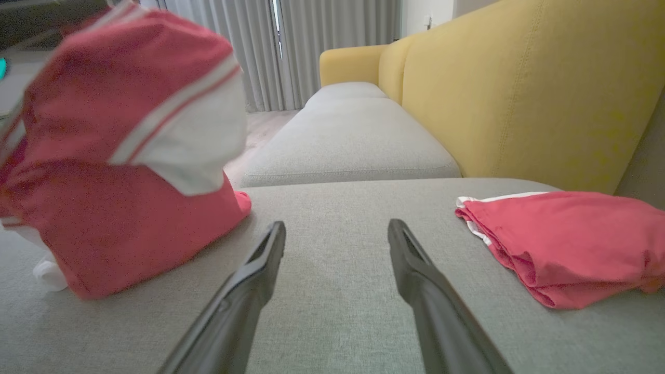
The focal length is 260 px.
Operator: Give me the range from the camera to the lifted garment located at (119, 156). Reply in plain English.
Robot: The lifted garment located at (119, 156) has a depth from the camera of 0.186 m.
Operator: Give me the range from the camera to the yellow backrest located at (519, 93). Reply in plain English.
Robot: The yellow backrest located at (519, 93) has a depth from the camera of 0.466 m.
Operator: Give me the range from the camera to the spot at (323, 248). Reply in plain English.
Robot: The spot at (323, 248) has a depth from the camera of 0.273 m.
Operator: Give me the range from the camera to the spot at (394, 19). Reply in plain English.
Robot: The spot at (394, 19) has a depth from the camera of 3.071 m.
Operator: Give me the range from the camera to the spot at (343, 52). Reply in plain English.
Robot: The spot at (343, 52) has a depth from the camera of 2.513 m.
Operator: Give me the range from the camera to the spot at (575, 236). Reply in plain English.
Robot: The spot at (575, 236) has a depth from the camera of 0.225 m.
